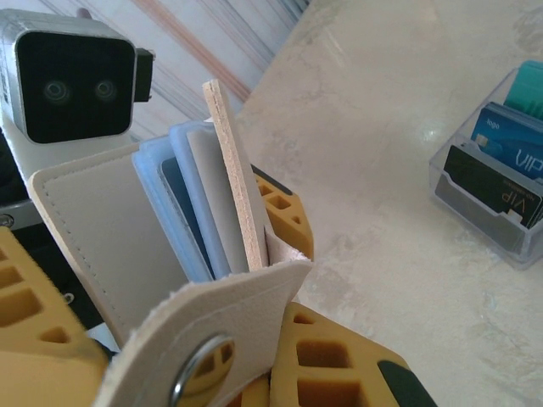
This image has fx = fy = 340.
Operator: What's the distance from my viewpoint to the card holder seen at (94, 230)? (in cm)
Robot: 10.0
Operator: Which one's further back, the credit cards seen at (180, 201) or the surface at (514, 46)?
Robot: surface at (514, 46)
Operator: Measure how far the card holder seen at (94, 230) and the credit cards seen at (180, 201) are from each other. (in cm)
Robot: 3.2
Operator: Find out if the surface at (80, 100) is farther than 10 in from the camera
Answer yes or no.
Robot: no
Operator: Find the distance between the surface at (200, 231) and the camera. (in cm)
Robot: 8.9
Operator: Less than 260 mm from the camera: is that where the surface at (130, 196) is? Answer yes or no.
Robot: yes
